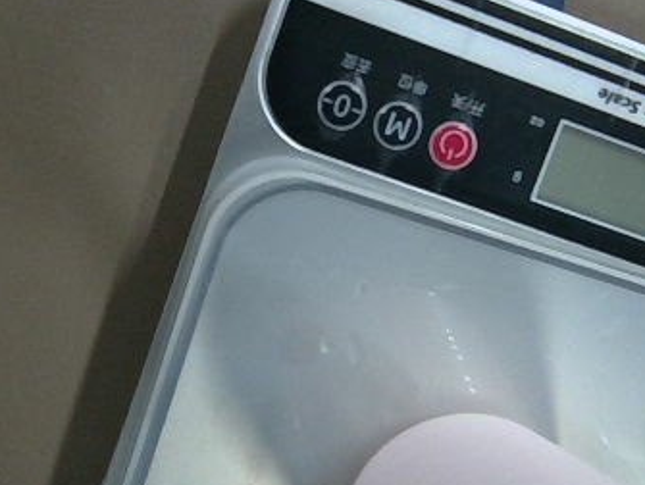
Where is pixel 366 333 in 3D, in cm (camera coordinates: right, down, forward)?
(1.0, 2.1, 21.1)

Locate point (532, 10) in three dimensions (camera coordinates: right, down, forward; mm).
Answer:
(51, -57, 217)

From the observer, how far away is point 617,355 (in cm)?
21.9

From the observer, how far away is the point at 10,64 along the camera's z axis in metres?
0.220

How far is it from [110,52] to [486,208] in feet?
0.334

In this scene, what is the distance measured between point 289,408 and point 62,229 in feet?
0.246

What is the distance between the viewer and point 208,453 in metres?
0.212

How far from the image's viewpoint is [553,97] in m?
0.220

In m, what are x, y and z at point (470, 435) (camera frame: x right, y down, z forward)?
(0.033, 0.042, 0.200)

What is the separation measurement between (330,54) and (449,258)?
0.184 feet

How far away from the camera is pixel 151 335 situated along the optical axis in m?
0.238

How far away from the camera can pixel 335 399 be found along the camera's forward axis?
0.213 metres

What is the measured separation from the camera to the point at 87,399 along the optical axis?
9.42 inches

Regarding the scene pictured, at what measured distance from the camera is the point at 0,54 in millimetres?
219

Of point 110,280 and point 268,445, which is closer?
point 268,445

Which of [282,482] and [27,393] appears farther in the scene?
[27,393]

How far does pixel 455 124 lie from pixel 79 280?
0.104 meters

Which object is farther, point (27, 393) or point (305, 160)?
point (27, 393)

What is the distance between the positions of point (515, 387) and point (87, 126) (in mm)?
124

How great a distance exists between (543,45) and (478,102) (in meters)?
0.021

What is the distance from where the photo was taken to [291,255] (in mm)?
206
